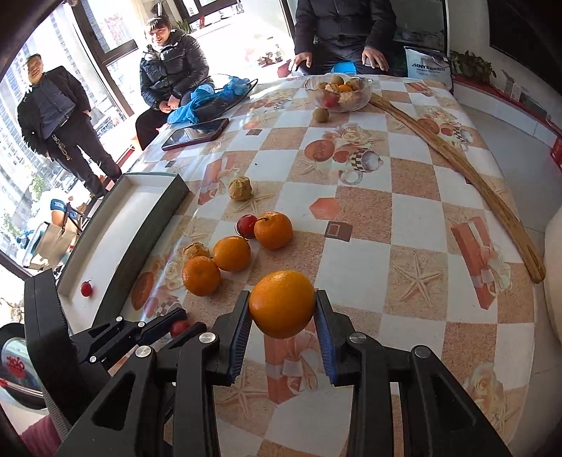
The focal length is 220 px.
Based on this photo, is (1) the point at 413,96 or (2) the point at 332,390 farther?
(1) the point at 413,96

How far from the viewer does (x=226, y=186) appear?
0.937 ft

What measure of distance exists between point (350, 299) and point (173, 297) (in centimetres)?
18.1

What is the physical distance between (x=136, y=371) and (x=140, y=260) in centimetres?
23.5

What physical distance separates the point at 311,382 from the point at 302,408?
0.081 ft

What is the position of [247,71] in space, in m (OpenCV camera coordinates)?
(-0.201, -0.938, 1.044)

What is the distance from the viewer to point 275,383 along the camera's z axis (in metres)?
0.14

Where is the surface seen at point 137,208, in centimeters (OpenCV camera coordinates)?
(-25.3, -3.9, 32.3)

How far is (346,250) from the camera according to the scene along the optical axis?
0.19m

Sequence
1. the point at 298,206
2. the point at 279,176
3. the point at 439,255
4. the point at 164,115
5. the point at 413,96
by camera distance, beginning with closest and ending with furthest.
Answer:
1. the point at 439,255
2. the point at 298,206
3. the point at 279,176
4. the point at 413,96
5. the point at 164,115

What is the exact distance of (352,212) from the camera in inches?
8.46

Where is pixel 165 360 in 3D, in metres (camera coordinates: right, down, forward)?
(-0.044, 0.048, 0.062)

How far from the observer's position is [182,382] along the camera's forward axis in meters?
0.05

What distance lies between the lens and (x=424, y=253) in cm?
17.1

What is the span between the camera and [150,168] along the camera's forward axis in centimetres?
39.8

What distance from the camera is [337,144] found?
283 mm

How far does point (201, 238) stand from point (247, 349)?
0.457 ft

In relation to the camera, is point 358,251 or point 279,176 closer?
point 358,251

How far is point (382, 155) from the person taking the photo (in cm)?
25.3

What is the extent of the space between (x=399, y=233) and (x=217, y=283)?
181mm

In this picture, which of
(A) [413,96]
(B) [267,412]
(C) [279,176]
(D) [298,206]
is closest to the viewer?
(B) [267,412]

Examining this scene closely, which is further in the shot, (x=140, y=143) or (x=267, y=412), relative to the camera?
(x=140, y=143)

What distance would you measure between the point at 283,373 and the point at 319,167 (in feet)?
0.76
